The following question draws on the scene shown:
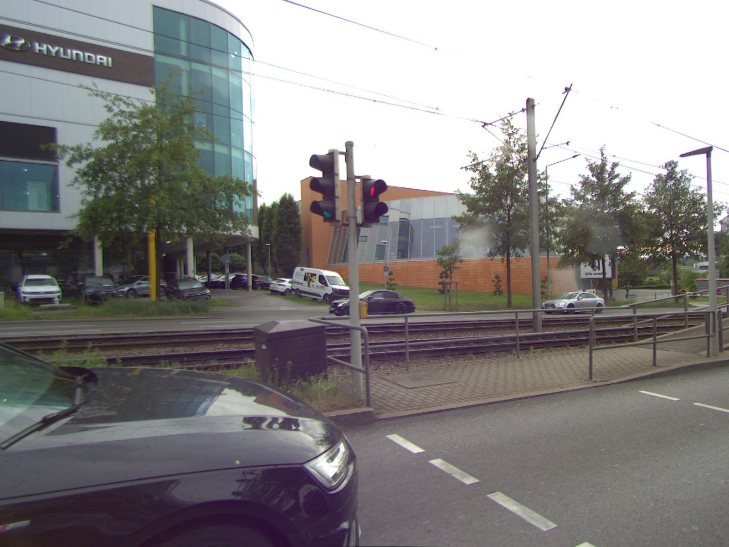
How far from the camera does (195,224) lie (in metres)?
22.8

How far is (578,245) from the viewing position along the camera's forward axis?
39.5 metres

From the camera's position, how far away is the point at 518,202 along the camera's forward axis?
32216 millimetres

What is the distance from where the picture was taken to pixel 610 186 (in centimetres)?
3818

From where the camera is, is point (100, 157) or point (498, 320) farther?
point (100, 157)

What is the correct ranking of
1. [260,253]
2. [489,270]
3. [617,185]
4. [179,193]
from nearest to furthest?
[179,193] → [617,185] → [489,270] → [260,253]

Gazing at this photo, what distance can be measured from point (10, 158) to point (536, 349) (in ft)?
106

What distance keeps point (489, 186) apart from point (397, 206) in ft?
74.5

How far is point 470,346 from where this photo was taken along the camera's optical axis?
10.1 meters

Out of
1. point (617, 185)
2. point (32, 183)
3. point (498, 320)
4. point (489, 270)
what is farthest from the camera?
point (489, 270)

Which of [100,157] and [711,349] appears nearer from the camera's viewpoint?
[711,349]

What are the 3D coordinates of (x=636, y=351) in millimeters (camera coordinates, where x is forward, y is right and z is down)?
(8766, 5489, 1517)

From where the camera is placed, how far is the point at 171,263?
217 feet

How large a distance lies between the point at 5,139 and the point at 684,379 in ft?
116

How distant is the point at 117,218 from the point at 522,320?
18.2m

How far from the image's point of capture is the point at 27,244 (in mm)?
43469

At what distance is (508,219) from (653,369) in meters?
26.1

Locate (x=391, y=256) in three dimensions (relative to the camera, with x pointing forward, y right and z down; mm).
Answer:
(52526, 3188, -1912)

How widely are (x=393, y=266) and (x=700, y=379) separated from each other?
149ft

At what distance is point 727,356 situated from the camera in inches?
332

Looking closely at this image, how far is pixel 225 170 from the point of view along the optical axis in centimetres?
2424

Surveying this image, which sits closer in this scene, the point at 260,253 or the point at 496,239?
the point at 496,239

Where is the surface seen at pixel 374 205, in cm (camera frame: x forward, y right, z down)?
(566, 13, -82)
